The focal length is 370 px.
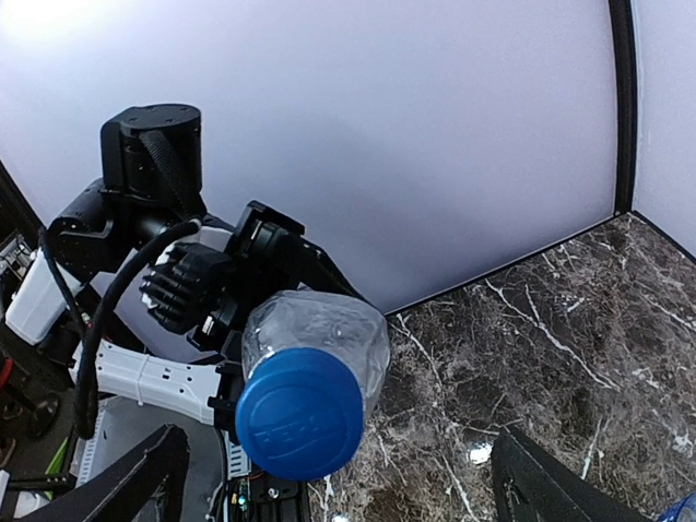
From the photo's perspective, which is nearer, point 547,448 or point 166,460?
point 166,460

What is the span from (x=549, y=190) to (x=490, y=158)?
0.492 ft

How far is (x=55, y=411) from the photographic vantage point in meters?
1.812

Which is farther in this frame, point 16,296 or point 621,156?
point 621,156

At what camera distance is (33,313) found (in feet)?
0.972

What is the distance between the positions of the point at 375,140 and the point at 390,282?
0.249 meters

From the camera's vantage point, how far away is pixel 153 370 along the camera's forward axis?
1.304 ft

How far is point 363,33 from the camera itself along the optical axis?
1.343 feet

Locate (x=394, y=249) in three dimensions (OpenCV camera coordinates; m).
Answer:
(0.076, -0.019, 0.603)

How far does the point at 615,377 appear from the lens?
390mm

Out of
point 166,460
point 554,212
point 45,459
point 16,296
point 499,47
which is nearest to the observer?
point 166,460

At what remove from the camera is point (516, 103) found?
0.495 metres

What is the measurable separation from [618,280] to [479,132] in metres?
0.328

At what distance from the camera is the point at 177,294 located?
139 millimetres

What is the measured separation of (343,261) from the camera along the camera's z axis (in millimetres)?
597

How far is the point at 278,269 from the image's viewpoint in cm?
21.7

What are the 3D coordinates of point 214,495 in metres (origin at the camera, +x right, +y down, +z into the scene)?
(-0.190, 0.339, 0.443)

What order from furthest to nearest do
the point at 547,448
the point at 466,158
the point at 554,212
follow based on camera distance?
the point at 554,212 > the point at 466,158 > the point at 547,448

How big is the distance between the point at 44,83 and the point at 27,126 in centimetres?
7.1

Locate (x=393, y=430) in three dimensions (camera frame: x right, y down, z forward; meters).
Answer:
(0.062, 0.224, 0.459)

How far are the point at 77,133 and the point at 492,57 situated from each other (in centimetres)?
59.1

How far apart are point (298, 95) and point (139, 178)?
0.286 m

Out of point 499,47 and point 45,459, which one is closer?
point 499,47
